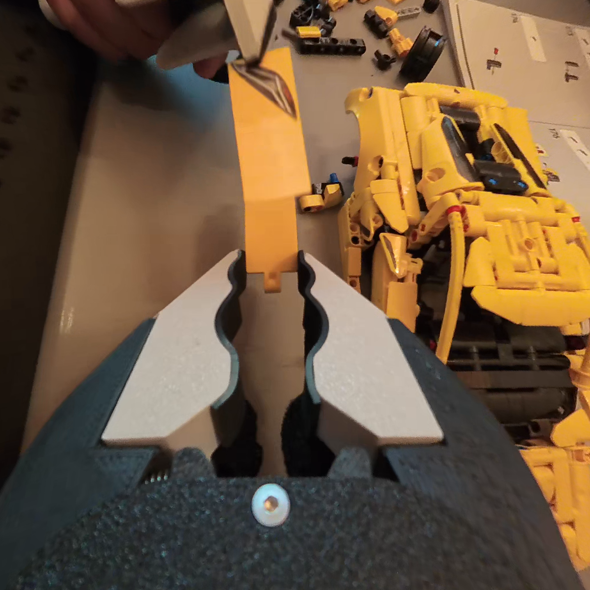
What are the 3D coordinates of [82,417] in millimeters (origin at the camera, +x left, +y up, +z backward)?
(46, -26, -65)

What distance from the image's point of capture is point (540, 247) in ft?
0.48

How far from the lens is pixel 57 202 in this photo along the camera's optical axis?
0.16 meters

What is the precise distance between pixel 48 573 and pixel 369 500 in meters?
0.05

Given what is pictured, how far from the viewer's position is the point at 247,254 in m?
0.14

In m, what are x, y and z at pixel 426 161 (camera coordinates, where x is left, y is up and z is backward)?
(-0.066, 0.069, -0.164)

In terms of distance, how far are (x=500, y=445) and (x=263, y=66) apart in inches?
5.01

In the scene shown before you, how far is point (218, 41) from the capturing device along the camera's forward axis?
0.442ft

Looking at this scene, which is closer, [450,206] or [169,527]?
[169,527]

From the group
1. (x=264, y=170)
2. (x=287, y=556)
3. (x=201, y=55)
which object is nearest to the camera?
(x=287, y=556)

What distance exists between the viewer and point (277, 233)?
13.4 cm

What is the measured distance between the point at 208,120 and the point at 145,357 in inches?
7.27

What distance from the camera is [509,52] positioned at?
0.29m

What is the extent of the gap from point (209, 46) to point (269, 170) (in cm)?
8.3

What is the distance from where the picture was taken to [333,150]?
22.2 cm

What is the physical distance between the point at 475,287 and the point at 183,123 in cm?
19.5

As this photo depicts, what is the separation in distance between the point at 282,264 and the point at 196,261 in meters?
0.07

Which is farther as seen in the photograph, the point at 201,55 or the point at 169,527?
the point at 201,55

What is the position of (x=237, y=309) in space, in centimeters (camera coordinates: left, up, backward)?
(2.0, -0.5, -10.4)

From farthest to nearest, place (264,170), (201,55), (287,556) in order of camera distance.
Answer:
(201,55), (264,170), (287,556)

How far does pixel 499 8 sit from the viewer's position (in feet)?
0.99

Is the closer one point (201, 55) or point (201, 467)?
point (201, 467)

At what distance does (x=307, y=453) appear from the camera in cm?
16.3
